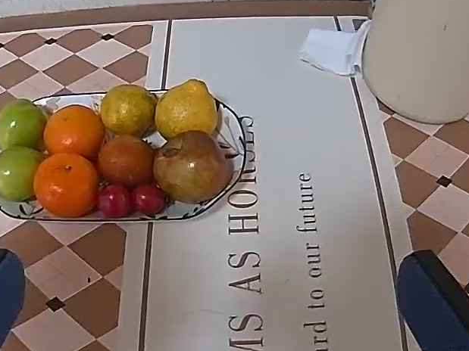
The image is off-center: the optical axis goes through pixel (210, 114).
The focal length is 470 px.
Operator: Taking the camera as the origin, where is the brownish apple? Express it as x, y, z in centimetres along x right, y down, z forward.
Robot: (-1.5, 3.8, 40.1)
